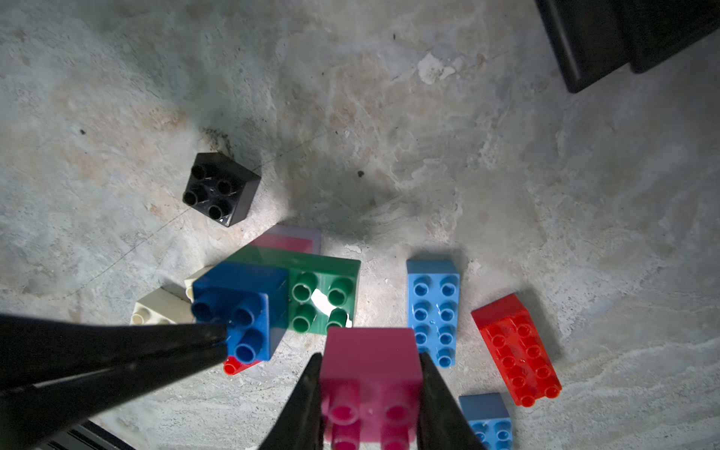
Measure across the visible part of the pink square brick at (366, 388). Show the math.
Actual size ≈ 3.0 cm
Edge pixels: (321, 388), (421, 388)
Size in pixels = 421 - 321 = 100 px
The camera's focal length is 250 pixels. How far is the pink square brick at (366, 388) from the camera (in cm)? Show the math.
Distance = focal length · actual size / size in pixels = 250 · 3.0 / 100 = 7.5 cm
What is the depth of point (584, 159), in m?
0.150
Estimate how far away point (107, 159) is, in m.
0.166
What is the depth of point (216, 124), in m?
0.157
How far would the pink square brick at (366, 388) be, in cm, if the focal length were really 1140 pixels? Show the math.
Distance = focal length · actual size / size in pixels = 1140 · 3.0 / 100 = 34.2 cm
